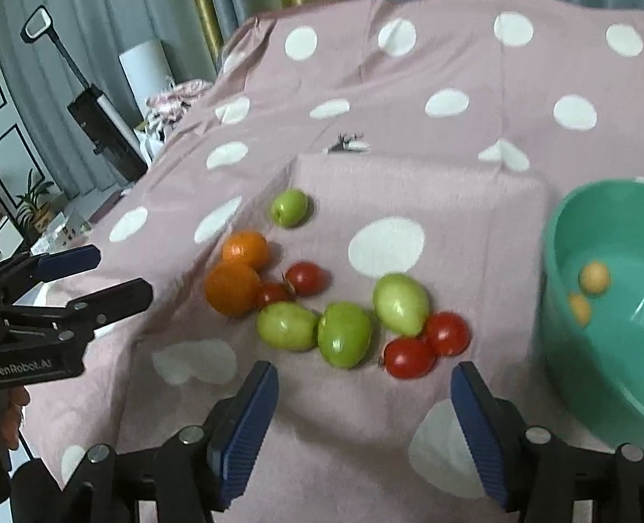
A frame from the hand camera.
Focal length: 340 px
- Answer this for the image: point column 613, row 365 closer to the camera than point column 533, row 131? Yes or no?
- Yes.
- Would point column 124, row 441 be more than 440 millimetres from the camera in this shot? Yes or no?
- No.
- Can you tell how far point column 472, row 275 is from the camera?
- 230 millimetres.
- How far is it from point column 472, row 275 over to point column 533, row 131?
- 293 millimetres.
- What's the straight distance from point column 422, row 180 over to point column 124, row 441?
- 349 millimetres.
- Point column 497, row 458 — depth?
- 60 millimetres.
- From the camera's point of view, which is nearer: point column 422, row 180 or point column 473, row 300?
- Point column 473, row 300.
